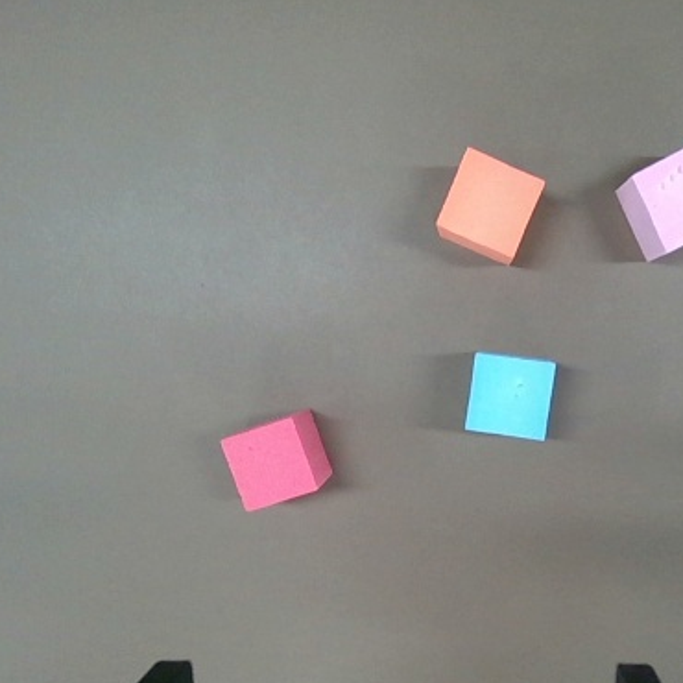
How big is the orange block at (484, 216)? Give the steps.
Physical size ≈ 6.5 cm
Endpoints: (470, 249), (507, 164)
Size in pixels = √((507 - 470)² + (249 - 164)²) = 93 px
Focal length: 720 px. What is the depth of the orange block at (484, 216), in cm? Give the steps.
Depth = focal length × physical size / size in pixels = 720 × 6.5 / 93 = 50.3 cm
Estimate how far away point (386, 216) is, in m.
0.58
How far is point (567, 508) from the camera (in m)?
0.61
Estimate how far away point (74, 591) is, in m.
0.63
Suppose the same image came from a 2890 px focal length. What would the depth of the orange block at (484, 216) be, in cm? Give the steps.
Depth = focal length × physical size / size in pixels = 2890 × 6.5 / 93 = 202.0 cm
